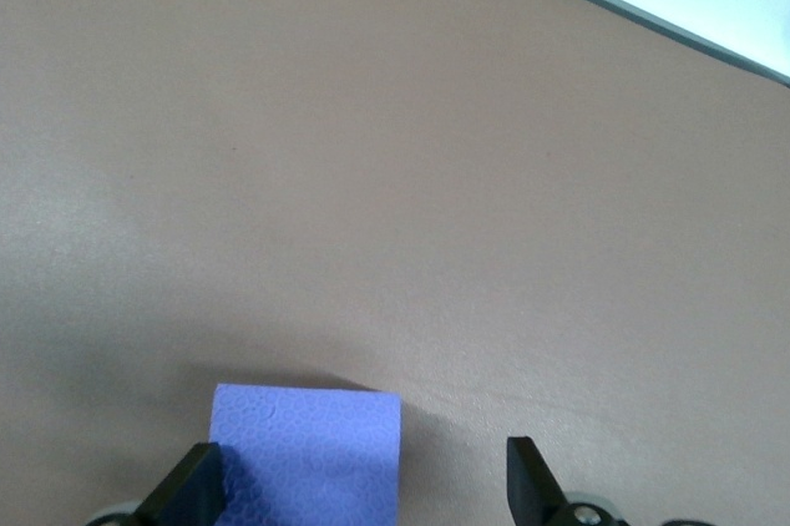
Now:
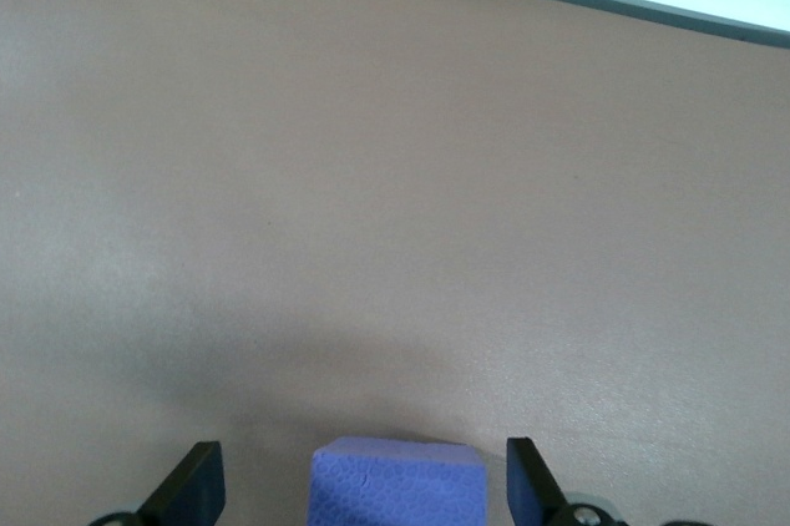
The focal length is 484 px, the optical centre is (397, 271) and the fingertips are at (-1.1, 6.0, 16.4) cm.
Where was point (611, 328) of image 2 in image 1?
[564, 302]
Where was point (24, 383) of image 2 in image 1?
out of view
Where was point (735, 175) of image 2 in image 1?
[691, 175]
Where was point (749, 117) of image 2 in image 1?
[710, 126]
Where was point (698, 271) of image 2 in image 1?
[649, 259]
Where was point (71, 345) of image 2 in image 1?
out of view
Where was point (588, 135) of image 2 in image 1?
[565, 116]
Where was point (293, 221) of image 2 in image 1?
[260, 150]
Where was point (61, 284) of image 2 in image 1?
out of view
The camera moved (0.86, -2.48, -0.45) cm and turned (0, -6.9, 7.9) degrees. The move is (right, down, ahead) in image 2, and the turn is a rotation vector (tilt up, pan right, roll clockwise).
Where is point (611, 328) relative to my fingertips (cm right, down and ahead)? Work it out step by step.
Match in image 1: (564, 302)
Lens distortion: small
Without the rotation = (564, 302) rotated by (0, 6.9, -7.9) degrees = (635, 275)
Shift in y = 275 - 328 = -53 px
Pixels from centre = 275 - 271 = 4 px
Depth = (focal length · move down - pixels from centre · move ahead) / shift = (484 · (-2.48) - 4 · (-0.45)) / (-53) = (-1200.32 - (-1.8)) / (-53) = -1198.52 / (-53) = 22.6 cm
Right of the camera = (x - centre x) · depth / focal length = (611 - 397) · 22.6 / 484 = 10.0 cm
Down from the camera = (y - centre y) · depth / focal length = (328 - 271) · 22.6 / 484 = 2.7 cm
Offset = (right, down, depth) - fingertips = (10.0, 2.7, 22.6) - (-1.1, 6.0, 16.4) = (11.1, -3.3, 6.2) cm
Between the fingers? no
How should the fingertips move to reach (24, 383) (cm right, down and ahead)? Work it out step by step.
Match in image 1: out of view, so can't triangulate
Estimated depth ≈ 22.9 cm
Right of the camera ≈ -17.9 cm
Down from the camera ≈ 5.4 cm
Offset = (right, down, depth) - fingertips = (-17.9, 5.4, 22.9) - (-1.1, 6.0, 16.4) = (-16.8, -0.6, 6.5) cm
Between the fingers? no
